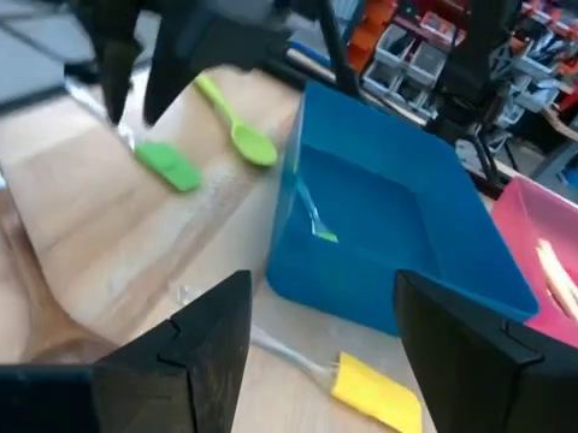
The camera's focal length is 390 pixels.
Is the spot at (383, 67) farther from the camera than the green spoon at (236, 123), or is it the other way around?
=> The spot at (383, 67), it's more distant.
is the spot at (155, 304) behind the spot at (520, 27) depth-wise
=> no
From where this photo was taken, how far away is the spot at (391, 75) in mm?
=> The depth is 2044 millimetres.
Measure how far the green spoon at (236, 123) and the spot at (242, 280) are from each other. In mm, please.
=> Best guess: 325 millimetres.
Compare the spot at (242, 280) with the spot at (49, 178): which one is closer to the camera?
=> The spot at (242, 280) is closer to the camera.
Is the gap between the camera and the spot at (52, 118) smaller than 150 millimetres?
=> no
